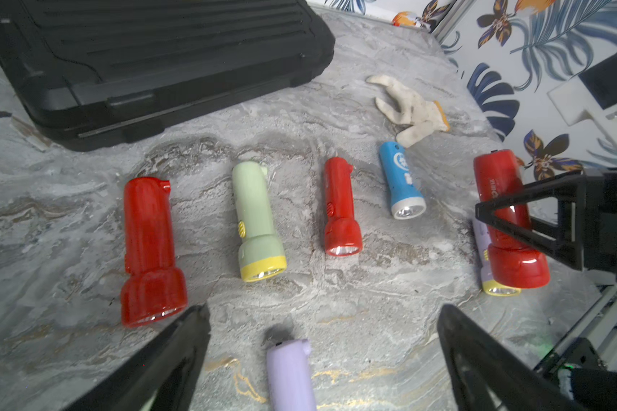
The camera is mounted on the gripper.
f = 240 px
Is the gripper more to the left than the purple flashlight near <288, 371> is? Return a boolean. false
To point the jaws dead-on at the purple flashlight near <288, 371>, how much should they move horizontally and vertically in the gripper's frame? left 3.1 centimetres, down 14.3 centimetres
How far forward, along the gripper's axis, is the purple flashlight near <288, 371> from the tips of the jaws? around 5.5 centimetres
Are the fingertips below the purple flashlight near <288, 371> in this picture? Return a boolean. false
